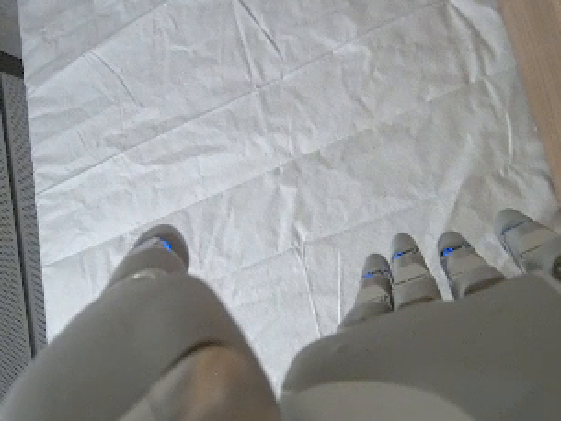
[INFO] depth of pixel (8, 142): 157cm
[INFO] pixel (10, 284) vs pixel (337, 179) closest: pixel (337, 179)
[INFO] farther one between pixel (107, 124) and pixel (462, 94): pixel (107, 124)
[INFO] distance camera to pixel (265, 212): 60cm
[INFO] measured depth of pixel (320, 50): 59cm
[INFO] point-to-point distance pixel (10, 284)–pixel (8, 142): 48cm
